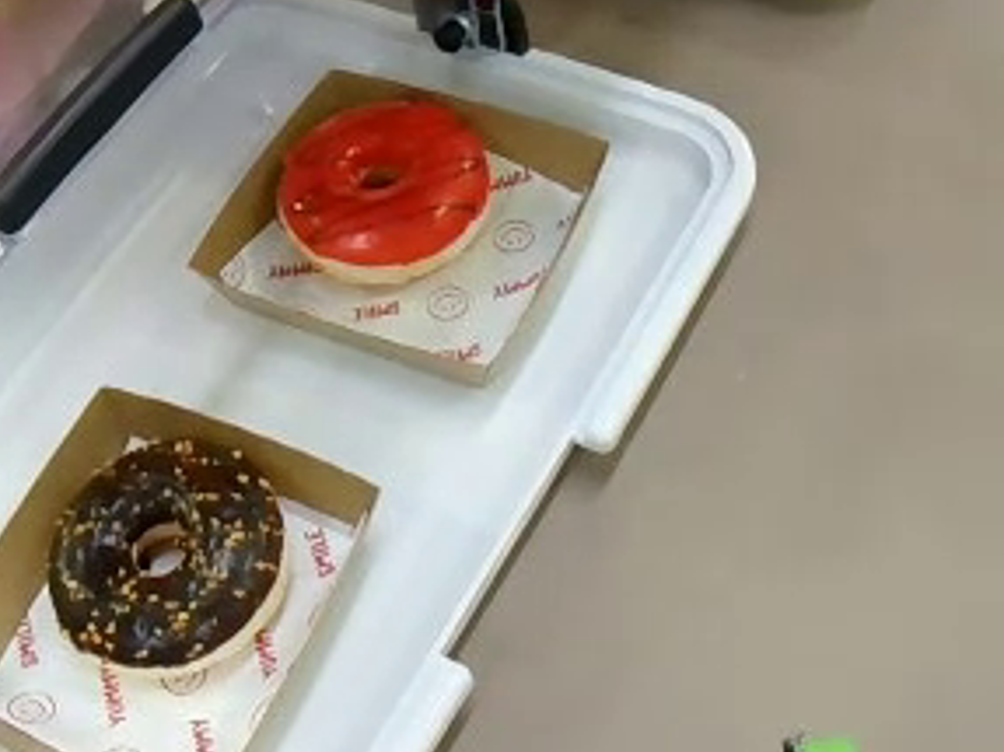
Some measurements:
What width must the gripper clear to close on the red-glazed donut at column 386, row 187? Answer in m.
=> 0.093 m.
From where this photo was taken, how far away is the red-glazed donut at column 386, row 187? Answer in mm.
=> 541 mm.
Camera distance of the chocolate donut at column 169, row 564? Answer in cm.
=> 45.8 cm.
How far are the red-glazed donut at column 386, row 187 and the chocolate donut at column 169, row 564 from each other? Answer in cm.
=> 19.2 cm.
